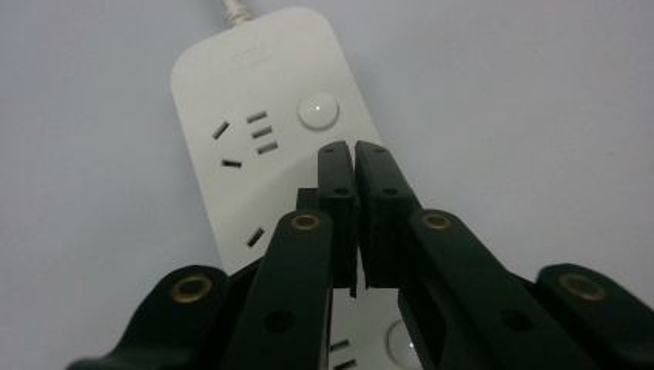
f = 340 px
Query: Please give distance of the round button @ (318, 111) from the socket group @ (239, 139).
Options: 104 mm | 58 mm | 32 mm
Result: 32 mm
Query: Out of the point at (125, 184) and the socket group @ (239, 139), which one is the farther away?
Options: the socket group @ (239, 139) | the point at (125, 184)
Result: the point at (125, 184)
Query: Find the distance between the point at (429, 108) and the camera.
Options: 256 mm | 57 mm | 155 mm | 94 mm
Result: 155 mm
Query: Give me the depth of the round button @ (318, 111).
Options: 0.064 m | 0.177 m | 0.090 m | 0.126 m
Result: 0.126 m
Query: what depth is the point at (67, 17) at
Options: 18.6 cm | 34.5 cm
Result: 18.6 cm
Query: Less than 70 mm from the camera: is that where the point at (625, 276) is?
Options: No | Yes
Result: No
